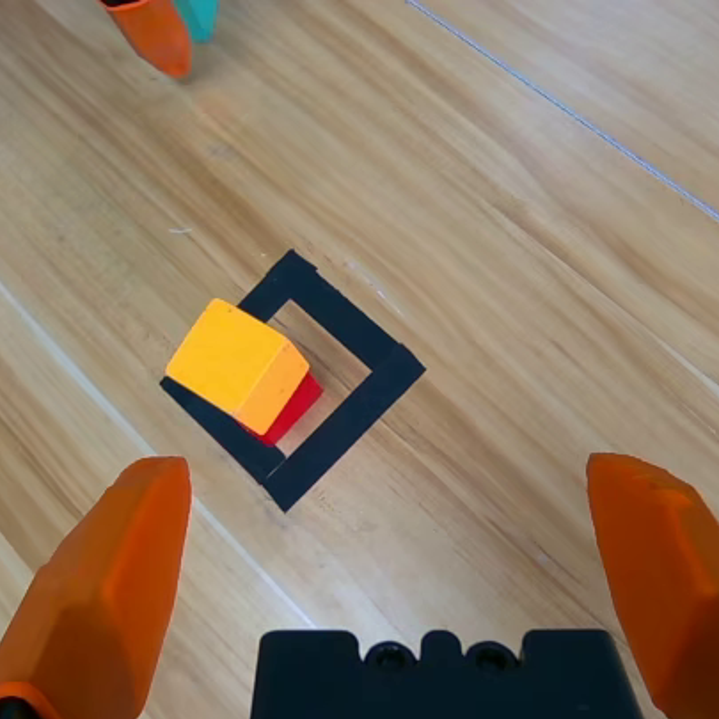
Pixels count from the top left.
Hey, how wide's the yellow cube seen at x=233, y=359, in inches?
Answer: About 2.0 in
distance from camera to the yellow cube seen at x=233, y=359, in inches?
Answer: About 11.2 in
